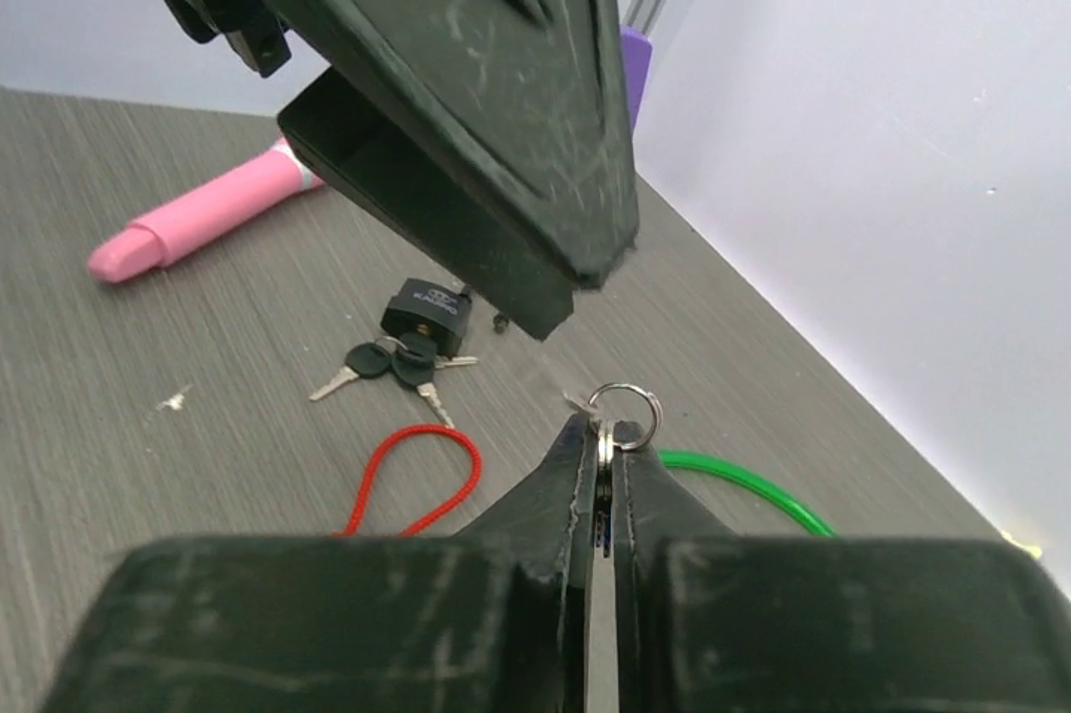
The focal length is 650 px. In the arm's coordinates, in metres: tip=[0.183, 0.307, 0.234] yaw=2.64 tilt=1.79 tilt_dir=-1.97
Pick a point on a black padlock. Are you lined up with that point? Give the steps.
Black padlock: at (423, 313)
Going straight down, the gripper lands: below the image
Error right in the image ≈ -0.065 m
Error up in the image ≈ 0.266 m
Image right, in the arm's axes = (cos(yaw), sin(yaw)) = (cos(2.64), sin(2.64)) = (-0.877, 0.481)
Image up, in the arm's axes = (-sin(yaw), cos(yaw)) = (-0.481, -0.877)
Move = error right × image right + error up × image up = -0.065 × (-0.877, 0.481) + 0.266 × (-0.481, -0.877) = (-0.071, -0.265) m
Target = tip + move = (0.183, 0.307) + (-0.071, -0.265) = (0.112, 0.042) m
Distance to move = √((-0.071)² + (-0.265)²) = 0.274 m
Lined up (within 0.02 m)? 0.274 ≥ 0.02, so no
